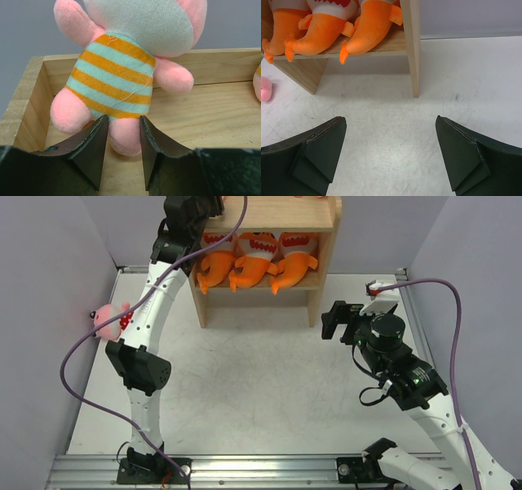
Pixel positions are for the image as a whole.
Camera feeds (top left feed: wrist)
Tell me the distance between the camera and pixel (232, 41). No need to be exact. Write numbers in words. thirty-six centimetres
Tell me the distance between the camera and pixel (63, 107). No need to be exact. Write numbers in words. thirteen centimetres
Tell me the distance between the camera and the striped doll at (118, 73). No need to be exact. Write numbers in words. thirteen centimetres
